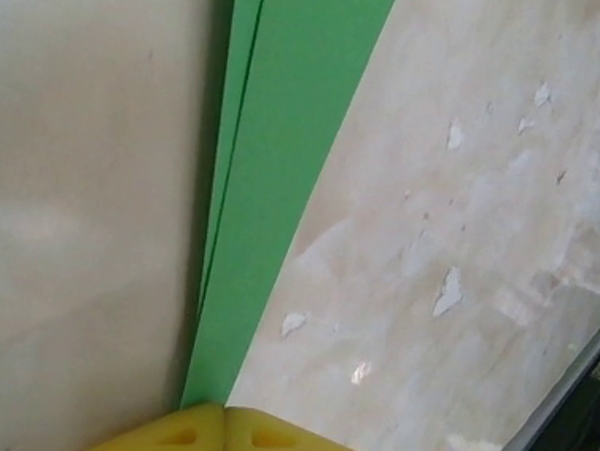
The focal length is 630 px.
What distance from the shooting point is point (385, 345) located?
0.140m

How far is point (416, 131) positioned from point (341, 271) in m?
0.030

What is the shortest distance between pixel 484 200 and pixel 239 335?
88 mm

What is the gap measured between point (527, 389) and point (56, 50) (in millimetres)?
241

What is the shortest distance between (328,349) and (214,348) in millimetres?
35

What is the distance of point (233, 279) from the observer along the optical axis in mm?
89

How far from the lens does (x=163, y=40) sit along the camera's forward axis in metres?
0.068

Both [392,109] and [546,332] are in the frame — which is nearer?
[392,109]

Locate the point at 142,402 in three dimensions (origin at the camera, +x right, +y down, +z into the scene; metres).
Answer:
(-0.021, 0.024, 0.084)

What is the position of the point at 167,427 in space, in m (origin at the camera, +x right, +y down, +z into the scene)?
(-0.018, 0.027, 0.082)

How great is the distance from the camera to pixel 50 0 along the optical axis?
56mm

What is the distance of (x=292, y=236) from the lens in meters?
0.097

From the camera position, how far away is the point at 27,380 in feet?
0.220

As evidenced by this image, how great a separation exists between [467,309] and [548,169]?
5.1 centimetres

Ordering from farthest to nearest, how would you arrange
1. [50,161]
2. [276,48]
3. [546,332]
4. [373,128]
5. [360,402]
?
[546,332] → [360,402] → [373,128] → [276,48] → [50,161]

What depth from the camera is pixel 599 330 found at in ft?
1.148

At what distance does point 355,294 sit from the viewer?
0.121 m

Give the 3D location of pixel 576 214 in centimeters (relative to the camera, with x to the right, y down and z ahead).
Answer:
(9.7, -0.4, 23.4)

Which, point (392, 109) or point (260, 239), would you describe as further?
point (392, 109)

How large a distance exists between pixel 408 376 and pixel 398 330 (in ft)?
0.062

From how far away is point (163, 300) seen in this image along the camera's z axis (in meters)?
0.081

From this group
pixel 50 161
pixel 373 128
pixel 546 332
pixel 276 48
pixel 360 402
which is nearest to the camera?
pixel 50 161

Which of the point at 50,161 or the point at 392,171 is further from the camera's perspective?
the point at 392,171
